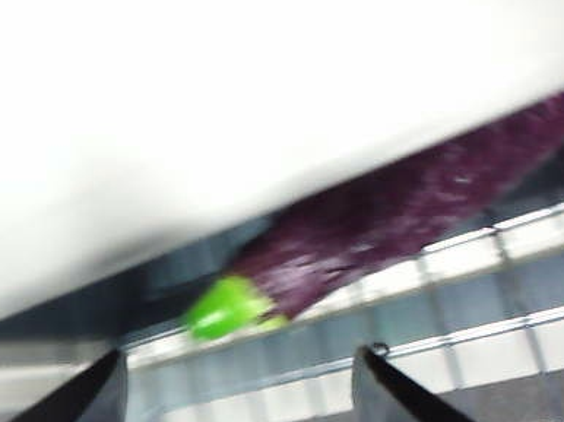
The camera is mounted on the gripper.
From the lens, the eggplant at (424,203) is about 17.1 centimetres away.
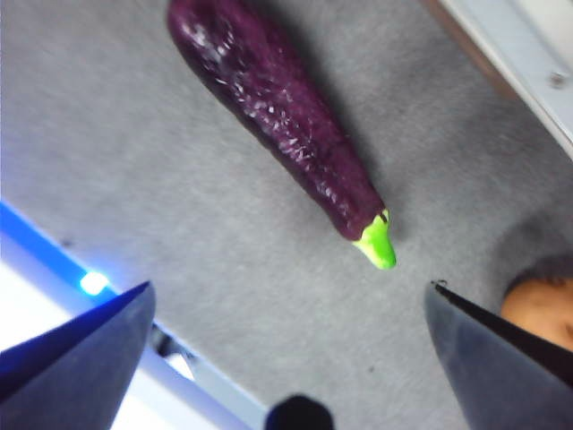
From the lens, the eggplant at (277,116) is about 19.8 centimetres away.
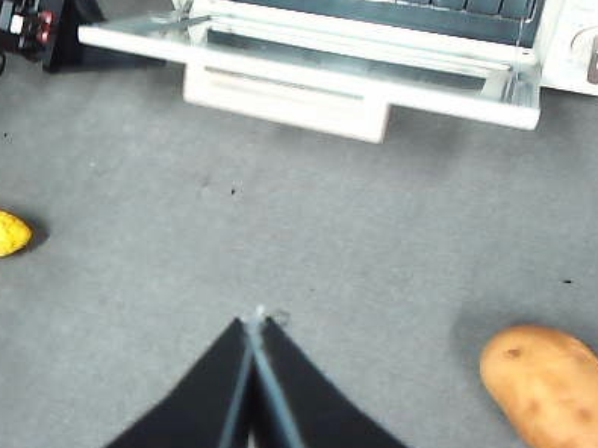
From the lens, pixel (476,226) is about 50.3 centimetres away.
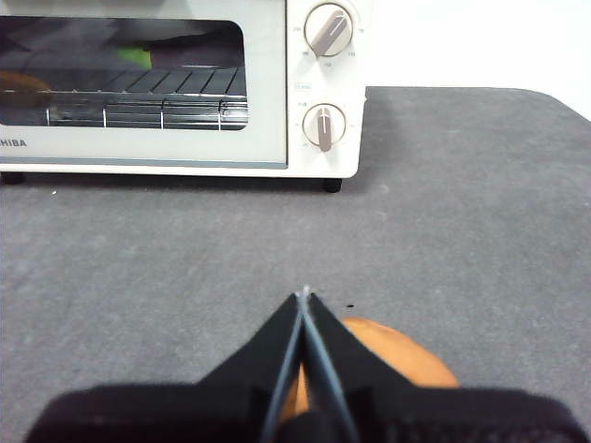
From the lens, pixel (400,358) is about 18.7 centimetres away.
